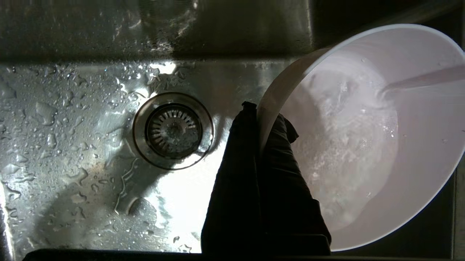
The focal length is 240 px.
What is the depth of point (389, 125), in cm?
16.7
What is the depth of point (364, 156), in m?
0.170
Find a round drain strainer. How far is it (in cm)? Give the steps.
Pixel: (173, 126)
Edge pixels: (133, 131), (212, 131)
Size in pixels = 212 - 133 = 79 px
True size ≈ 11.2 cm
Distance = focal length * true size / size in pixels = 240 * 11.2 / 79 = 34.0 cm
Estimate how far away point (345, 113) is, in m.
0.163
